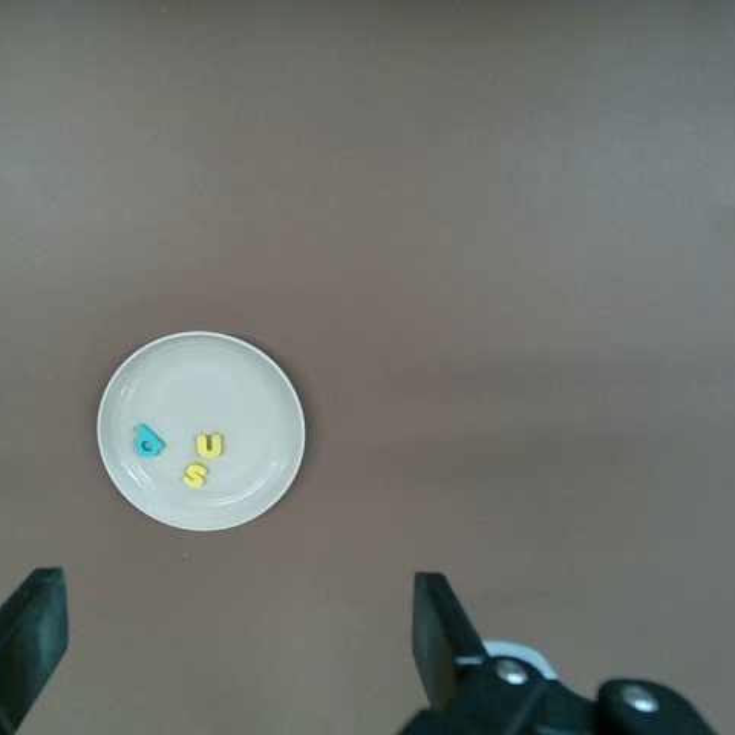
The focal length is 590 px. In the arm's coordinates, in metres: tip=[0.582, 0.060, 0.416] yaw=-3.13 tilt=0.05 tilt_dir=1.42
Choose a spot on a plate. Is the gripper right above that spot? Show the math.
Plate: pixel (199, 421)
Where the gripper would land: (271, 363)
Offset right in the picture ≈ -0.072 m
Offset up in the picture ≈ -0.060 m
Picture right, in the arm's axes = (cos(yaw), sin(yaw)) = (cos(-3.13), sin(-3.13)) = (-1.000, -0.012)
Picture up, in the arm's axes = (-sin(yaw), cos(yaw)) = (0.012, -1.000)
Move = offset right × picture right + offset up × picture up = -0.072 × (-1.000, -0.012) + (-0.060) × (0.012, -1.000) = (0.071, 0.061) m
New position = tip + move = (0.582, 0.060) + (0.071, 0.061) = (0.653, 0.121) m
Length of the move = √(0.071² + 0.061²) = 0.094 m
Lined up (within 0.02 m)? 0.094 ≥ 0.02, so no
